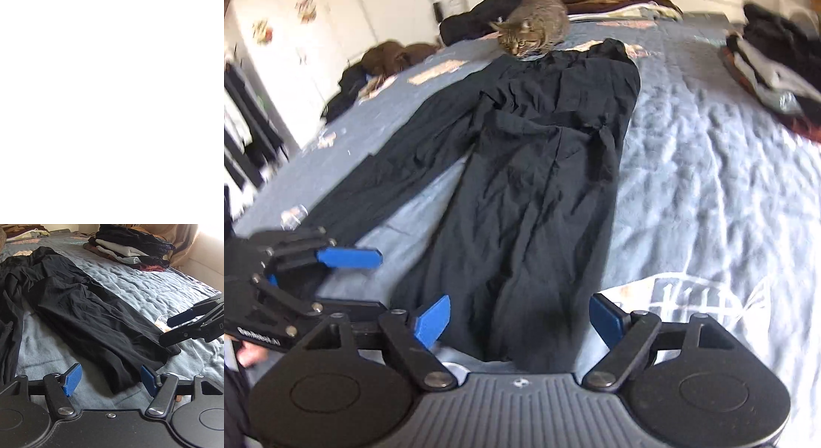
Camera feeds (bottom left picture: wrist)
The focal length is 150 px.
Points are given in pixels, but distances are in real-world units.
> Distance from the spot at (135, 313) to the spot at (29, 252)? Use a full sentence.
In the real scene, the spot at (29, 252) and the spot at (135, 313) are separated by 0.645 m, point to point.
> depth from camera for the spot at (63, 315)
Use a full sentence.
The z-distance from the camera to the spot at (63, 315) is 0.237 m.
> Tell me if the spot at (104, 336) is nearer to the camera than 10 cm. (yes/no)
No
